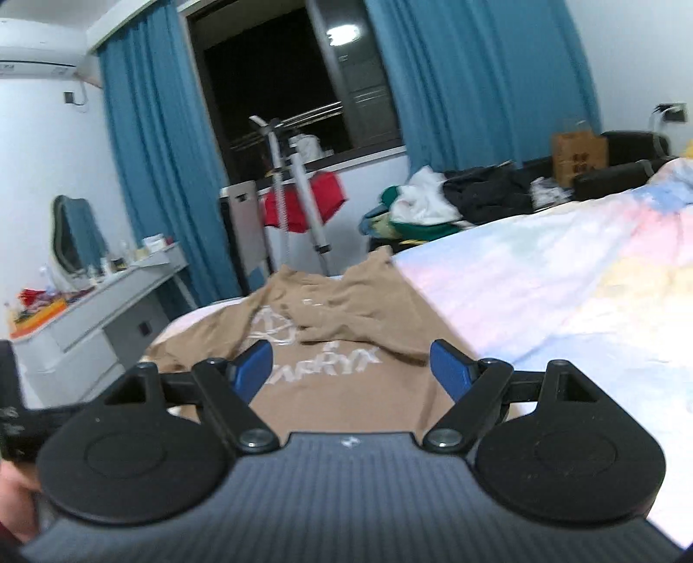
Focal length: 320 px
For this image, determine the depth of the spot at pixel [164, 196]. I need it in metres. Digits only. 1.81
ok so the spot at pixel [243, 78] and the spot at pixel [581, 62], which one is further away from the camera in this shot spot at pixel [243, 78]
Quick check: how far is the spot at pixel [225, 251] from the spot at pixel [576, 150]? I need it in metres. Digits only. 2.11
